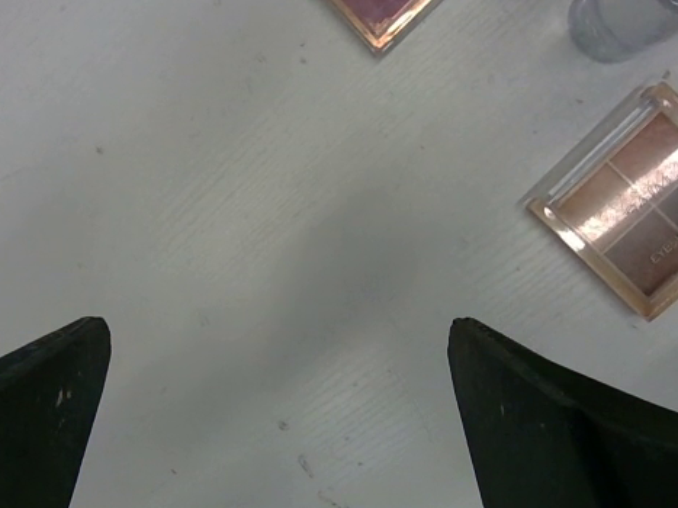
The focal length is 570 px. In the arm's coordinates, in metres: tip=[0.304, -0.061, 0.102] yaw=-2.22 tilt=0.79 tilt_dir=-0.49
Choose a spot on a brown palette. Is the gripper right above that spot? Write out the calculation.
Brown palette: at (646, 196)
Spot straight below the gripper: (324, 279)
Error right in the image ~ 0.130 m
Error up in the image ~ 0.036 m
Image right, in the arm's axes = (cos(yaw), sin(yaw)) = (cos(-2.22), sin(-2.22)) = (-0.605, -0.797)
Image up, in the arm's axes = (-sin(yaw), cos(yaw)) = (0.797, -0.605)
Move = error right * image right + error up * image up = 0.130 * (-0.605, -0.797) + 0.036 * (0.797, -0.605) = (-0.050, -0.125) m
Target = tip + move = (0.304, -0.061) + (-0.050, -0.125) = (0.254, -0.186) m
Length of the move = sqrt((-0.050)**2 + (-0.125)**2) = 0.135 m
Lined up (within 0.02 m)? 0.135 >= 0.02, so no
